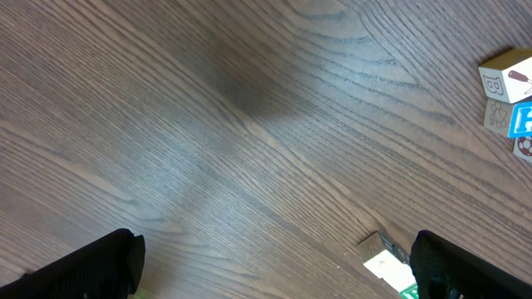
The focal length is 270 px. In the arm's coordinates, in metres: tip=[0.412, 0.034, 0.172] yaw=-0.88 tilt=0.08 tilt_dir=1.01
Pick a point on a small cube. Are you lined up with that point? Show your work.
Small cube: at (507, 71)
Going straight down, the gripper lands at: (271, 116)
Error right in the image ≈ 0.182 m
Error up in the image ≈ 0.048 m
Image right, in the arm's axes = (cos(yaw), sin(yaw)) = (cos(-0.88), sin(-0.88)) = (0.637, -0.771)
Image up, in the arm's axes = (-sin(yaw), cos(yaw)) = (0.771, 0.637)
Move = error right * image right + error up * image up = 0.182 * (0.637, -0.771) + 0.048 * (0.771, 0.637) = (0.153, -0.110) m
Goal = tip + move = (0.412, 0.034) + (0.153, -0.110) = (0.565, -0.076) m
Distance to move = sqrt(0.153^2 + (-0.110)^2) = 0.188 m
Lined up (within 0.02 m)? 0.188 >= 0.02, so no
